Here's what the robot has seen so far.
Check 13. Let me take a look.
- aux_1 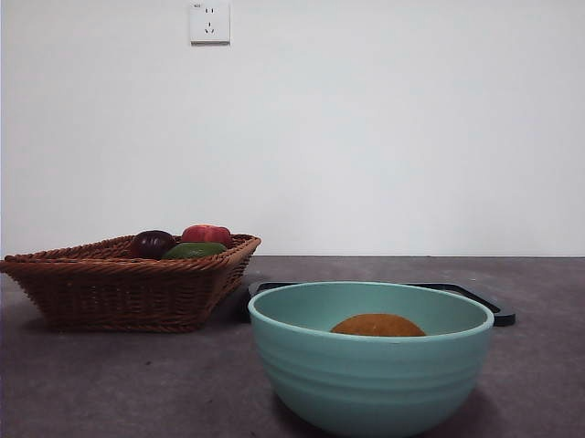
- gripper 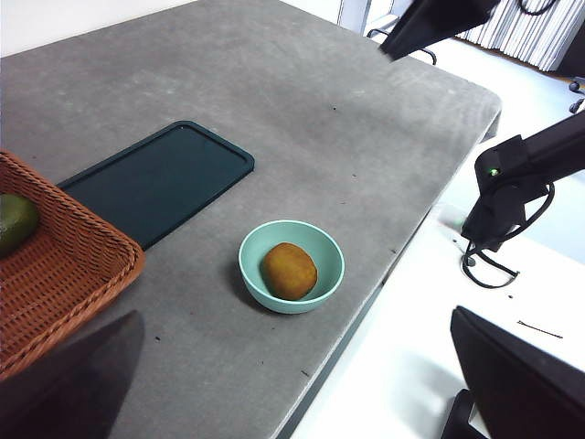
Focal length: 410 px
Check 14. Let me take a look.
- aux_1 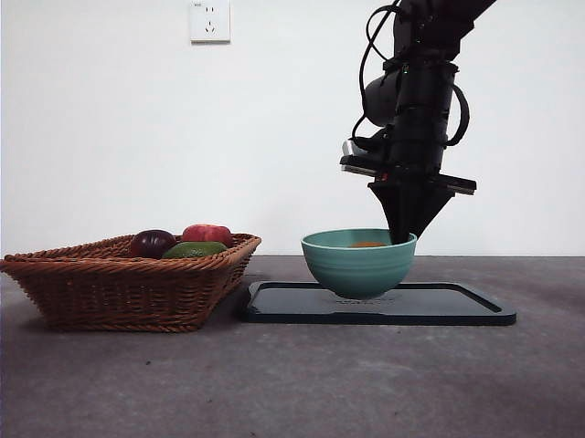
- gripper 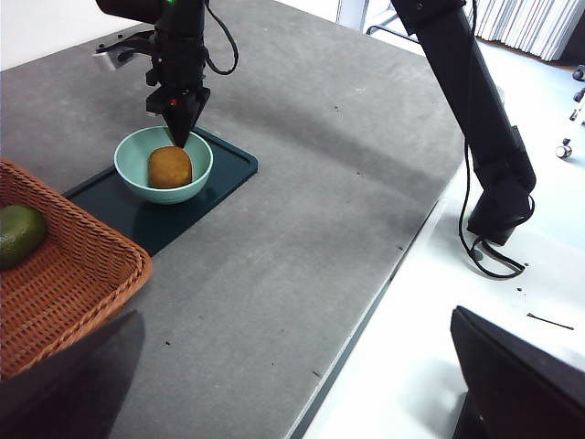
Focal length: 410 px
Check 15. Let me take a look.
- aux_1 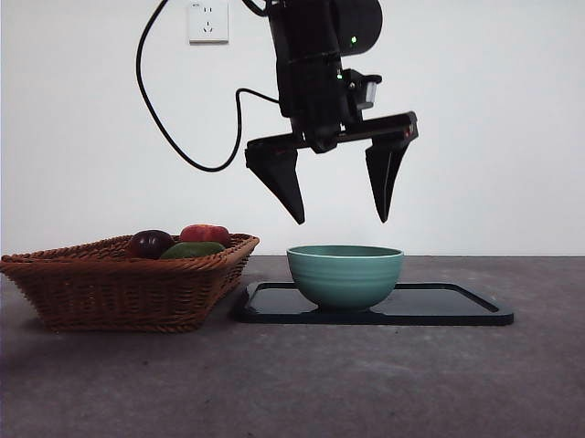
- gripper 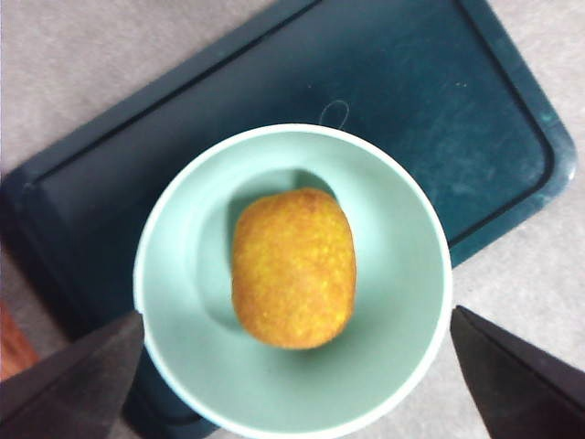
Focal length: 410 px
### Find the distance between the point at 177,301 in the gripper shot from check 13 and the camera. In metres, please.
0.466

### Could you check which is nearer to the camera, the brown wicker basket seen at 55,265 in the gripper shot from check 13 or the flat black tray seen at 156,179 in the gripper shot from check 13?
brown wicker basket

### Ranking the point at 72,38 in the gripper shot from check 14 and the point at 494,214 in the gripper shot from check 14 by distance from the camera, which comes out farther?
point at 72,38 in the gripper shot from check 14

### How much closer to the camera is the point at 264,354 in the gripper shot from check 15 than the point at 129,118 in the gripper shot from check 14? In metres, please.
0.505

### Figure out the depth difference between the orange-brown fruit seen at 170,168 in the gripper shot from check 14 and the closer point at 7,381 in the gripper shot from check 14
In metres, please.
0.452

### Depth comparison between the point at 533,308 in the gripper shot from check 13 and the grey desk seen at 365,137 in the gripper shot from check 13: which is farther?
grey desk seen at 365,137 in the gripper shot from check 13

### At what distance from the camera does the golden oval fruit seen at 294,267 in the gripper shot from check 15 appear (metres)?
0.169

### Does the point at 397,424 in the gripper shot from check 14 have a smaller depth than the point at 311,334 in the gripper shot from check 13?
yep

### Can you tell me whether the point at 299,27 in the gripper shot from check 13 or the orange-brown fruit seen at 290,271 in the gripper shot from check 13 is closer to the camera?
orange-brown fruit seen at 290,271 in the gripper shot from check 13

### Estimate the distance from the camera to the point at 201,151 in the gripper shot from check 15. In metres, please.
0.212

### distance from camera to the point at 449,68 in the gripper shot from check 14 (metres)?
0.483

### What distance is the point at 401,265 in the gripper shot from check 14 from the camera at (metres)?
0.549

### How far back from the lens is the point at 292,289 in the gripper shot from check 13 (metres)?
0.462

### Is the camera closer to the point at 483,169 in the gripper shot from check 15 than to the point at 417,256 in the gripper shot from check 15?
nope

